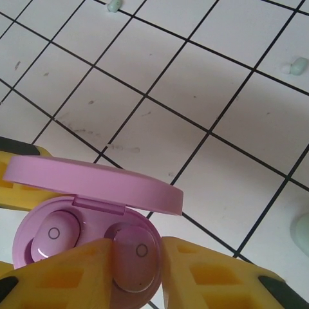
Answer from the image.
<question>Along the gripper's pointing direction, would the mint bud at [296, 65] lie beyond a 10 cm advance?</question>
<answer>yes</answer>
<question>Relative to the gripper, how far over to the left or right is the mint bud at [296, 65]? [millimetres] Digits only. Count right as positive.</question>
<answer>+194</answer>
